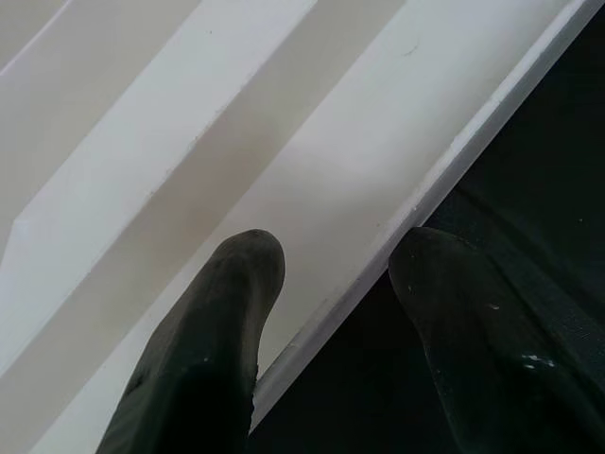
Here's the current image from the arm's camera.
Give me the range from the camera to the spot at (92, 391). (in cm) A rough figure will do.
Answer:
Around 14 centimetres.
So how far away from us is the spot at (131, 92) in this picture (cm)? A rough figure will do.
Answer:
Around 17 centimetres.
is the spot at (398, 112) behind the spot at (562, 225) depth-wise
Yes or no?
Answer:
Yes.
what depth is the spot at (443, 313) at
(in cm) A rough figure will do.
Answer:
Around 7 centimetres.
